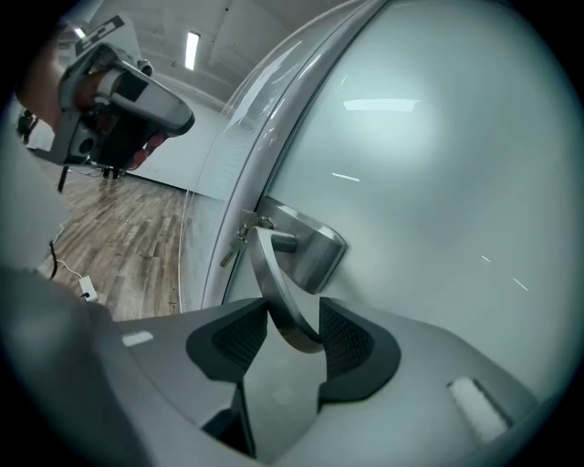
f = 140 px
**Find the distance between the curved handle seen at (273, 273) and the camera. Answer in cm. Return JSON.**
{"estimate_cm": 9.5}

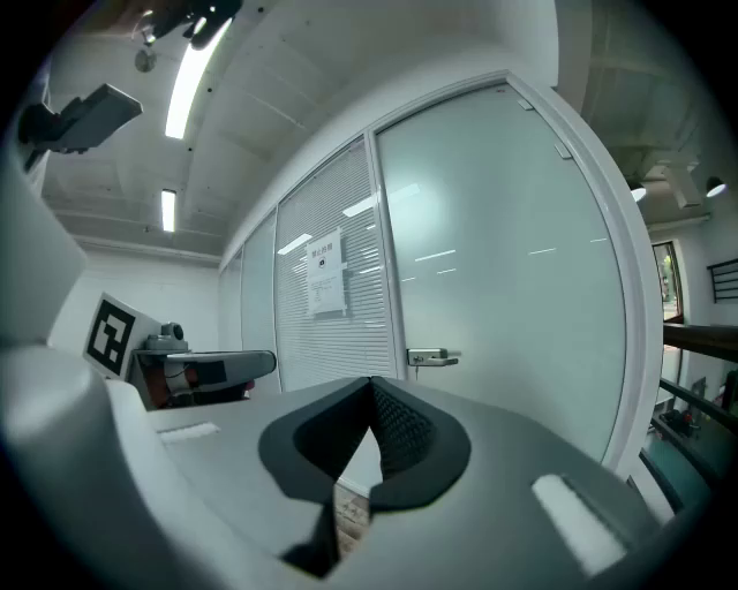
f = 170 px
**Find the distance between the handle seen at (430, 361) and the camera. Answer in cm. Return JSON.**
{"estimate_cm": 65.1}

